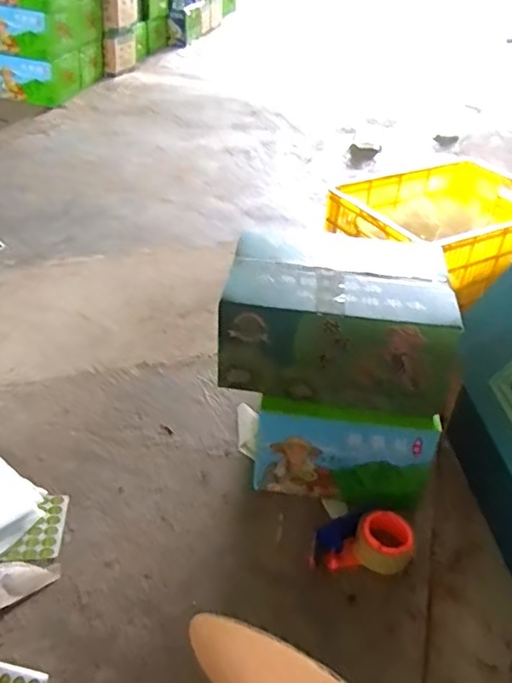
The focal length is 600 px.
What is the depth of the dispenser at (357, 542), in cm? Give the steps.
Opposite edges: (314, 538), (415, 544)
Real size ~ 15.4 cm
Size in pixels = sqrt((415 - 314)**2 + (544 - 538)**2) = 101 px
Distance from the camera = focal length * real size / size in pixels = 600 * 15.4 / 101 = 91.5 cm
